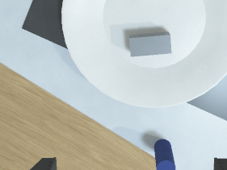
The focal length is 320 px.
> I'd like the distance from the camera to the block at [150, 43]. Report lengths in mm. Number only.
419
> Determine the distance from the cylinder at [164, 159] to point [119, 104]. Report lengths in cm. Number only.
10.1
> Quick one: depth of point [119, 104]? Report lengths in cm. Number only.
48.3
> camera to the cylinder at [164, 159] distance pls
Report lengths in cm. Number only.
44.5
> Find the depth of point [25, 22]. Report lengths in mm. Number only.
450
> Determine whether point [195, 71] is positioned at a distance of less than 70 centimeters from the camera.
yes
